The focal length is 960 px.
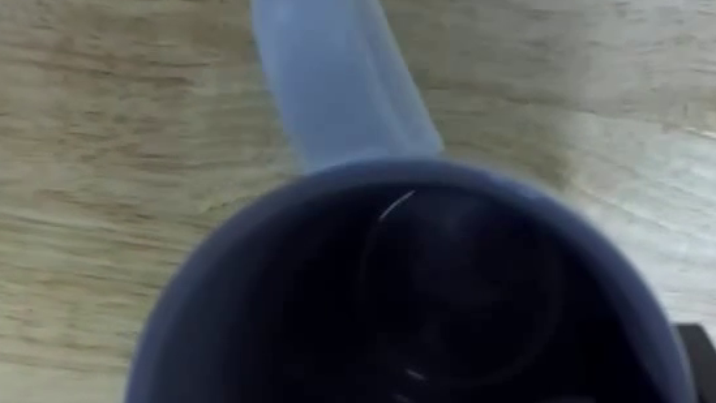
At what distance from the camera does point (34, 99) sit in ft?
1.044

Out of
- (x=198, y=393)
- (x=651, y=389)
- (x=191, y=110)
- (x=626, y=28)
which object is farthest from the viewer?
(x=191, y=110)

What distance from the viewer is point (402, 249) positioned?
0.255 meters

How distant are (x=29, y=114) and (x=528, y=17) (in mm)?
159

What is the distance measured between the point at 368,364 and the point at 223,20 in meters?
0.122

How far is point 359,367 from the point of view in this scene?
0.780 feet

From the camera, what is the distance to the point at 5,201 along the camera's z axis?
12.80 inches

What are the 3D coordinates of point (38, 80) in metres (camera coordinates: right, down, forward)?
(-0.098, -0.037, 0.317)

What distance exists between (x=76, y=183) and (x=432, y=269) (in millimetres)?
130

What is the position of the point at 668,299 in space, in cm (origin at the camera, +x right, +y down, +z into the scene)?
(9.8, 3.1, 29.3)

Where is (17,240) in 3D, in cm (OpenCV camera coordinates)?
(-10.9, 1.3, 32.6)

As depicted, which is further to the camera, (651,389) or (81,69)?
(81,69)

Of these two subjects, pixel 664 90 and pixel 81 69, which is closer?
pixel 664 90

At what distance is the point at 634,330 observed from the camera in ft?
0.432

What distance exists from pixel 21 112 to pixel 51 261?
0.048m

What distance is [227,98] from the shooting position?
1.010 ft

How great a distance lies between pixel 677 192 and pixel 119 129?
17.6cm

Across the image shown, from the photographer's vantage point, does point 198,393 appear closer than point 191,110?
Yes

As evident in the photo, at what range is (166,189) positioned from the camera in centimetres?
31.5

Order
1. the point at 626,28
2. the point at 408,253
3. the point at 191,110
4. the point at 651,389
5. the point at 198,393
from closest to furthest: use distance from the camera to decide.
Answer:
the point at 651,389, the point at 198,393, the point at 408,253, the point at 626,28, the point at 191,110

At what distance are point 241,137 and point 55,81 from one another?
6.0 centimetres

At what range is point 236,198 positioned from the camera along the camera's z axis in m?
0.313

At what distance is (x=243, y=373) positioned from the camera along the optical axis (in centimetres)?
17.8
